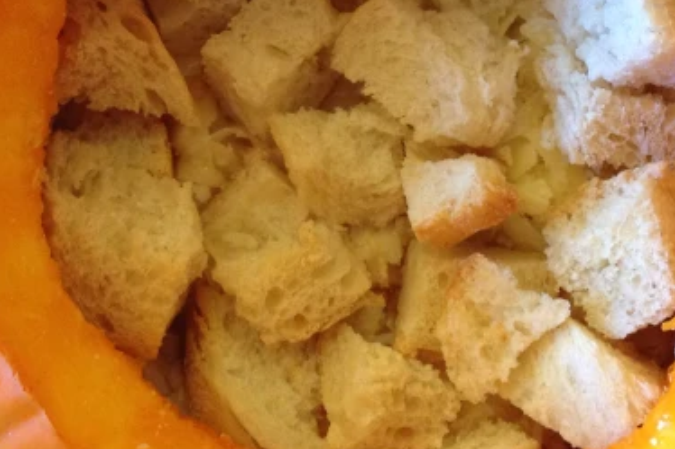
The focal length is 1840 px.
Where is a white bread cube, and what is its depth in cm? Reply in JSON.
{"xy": [121, 226], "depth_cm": 43.2}
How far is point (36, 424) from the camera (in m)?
0.40
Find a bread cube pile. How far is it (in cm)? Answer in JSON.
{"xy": [379, 154], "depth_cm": 46.0}
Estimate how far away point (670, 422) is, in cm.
41.3
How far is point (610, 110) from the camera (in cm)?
44.6
